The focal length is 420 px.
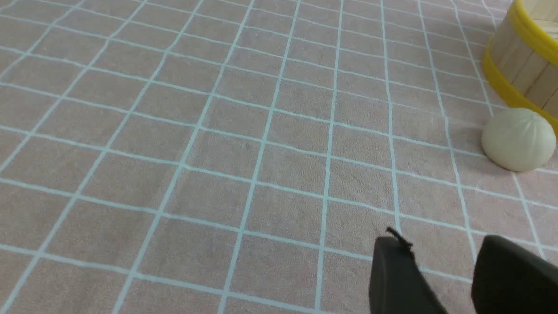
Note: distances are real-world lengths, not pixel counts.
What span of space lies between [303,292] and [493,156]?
20.4 centimetres

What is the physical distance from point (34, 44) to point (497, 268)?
35.3 centimetres

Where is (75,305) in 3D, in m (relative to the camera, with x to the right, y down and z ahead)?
(-0.094, 0.069, 0.196)

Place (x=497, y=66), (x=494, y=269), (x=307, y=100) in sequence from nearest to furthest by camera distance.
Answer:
(x=494, y=269) < (x=307, y=100) < (x=497, y=66)

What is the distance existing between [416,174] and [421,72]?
0.158 meters

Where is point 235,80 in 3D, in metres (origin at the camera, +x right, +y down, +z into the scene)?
(-0.036, -0.064, 0.355)

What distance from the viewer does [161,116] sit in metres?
0.302

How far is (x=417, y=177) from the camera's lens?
31.3cm

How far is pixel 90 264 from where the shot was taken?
21.2 centimetres

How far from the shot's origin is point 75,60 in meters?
0.328

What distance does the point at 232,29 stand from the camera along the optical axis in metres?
0.417

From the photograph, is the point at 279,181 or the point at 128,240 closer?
the point at 128,240

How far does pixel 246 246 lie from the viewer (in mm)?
238

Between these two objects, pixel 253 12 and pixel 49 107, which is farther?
pixel 253 12

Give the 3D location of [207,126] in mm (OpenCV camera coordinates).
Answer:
(-51, -22, 306)

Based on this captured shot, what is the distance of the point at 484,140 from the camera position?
343 millimetres

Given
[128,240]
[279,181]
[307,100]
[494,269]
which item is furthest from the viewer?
[307,100]

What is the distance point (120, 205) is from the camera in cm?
24.1

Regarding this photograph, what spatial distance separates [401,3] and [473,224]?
36.6 centimetres

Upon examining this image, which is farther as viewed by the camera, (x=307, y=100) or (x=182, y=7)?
(x=182, y=7)

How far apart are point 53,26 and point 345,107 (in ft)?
0.827

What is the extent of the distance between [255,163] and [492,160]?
197 mm

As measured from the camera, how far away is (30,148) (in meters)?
0.256
